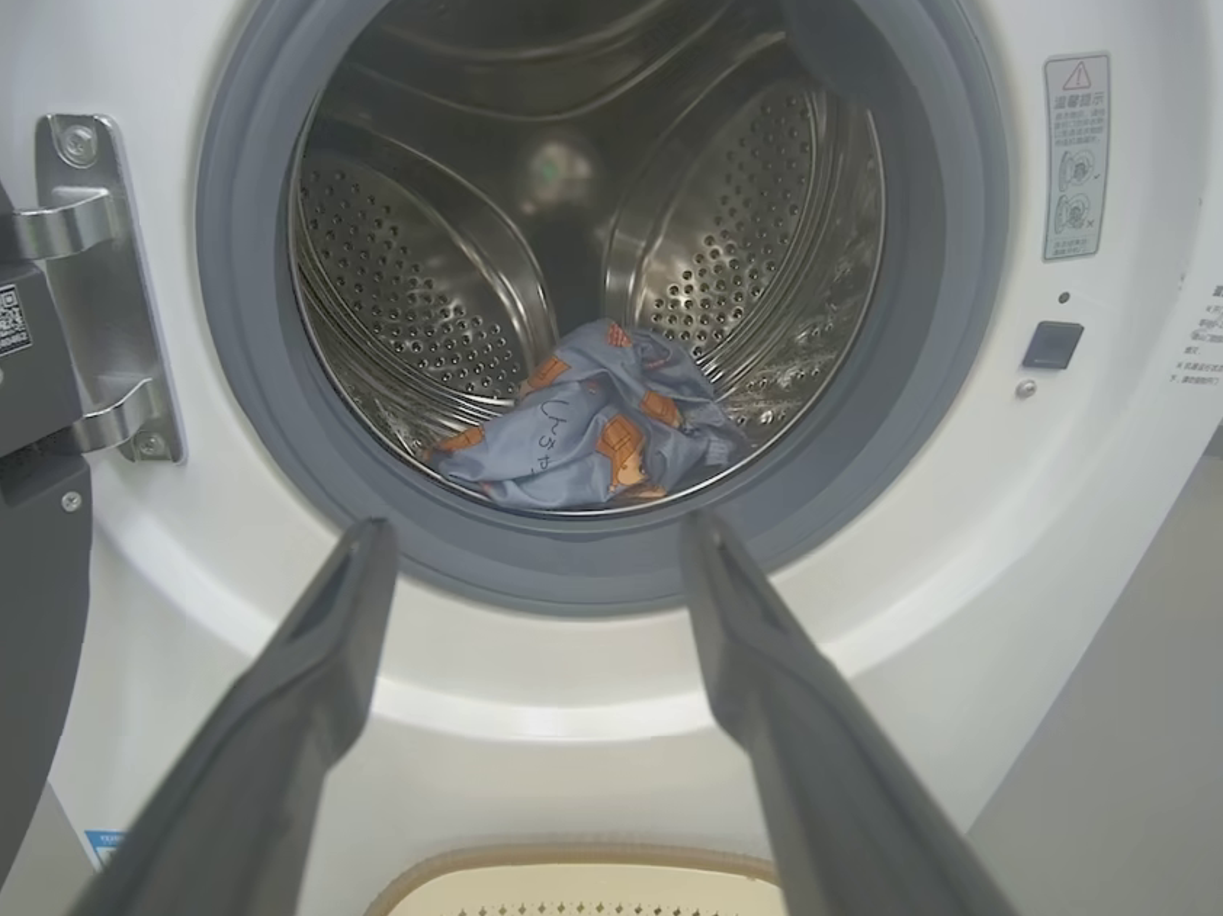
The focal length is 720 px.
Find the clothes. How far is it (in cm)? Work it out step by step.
Location: (593, 415)
Opposite edges: (493, 501), (697, 367)
Apparent size = sqrt((697 - 493)**2 + (501 - 367)**2) = 244 px
True size ~ 15.7 cm
Distance = focal length * true size / apparent size = 720 * 15.7 / 244 = 46.3 cm
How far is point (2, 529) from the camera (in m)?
0.22
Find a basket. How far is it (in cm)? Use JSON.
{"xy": [571, 902], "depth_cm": 41.6}
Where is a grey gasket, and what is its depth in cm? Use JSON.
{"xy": [253, 334], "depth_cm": 28.5}
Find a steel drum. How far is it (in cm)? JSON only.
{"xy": [443, 277], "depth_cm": 66.6}
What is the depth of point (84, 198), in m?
0.25
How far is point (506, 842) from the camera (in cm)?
42.0
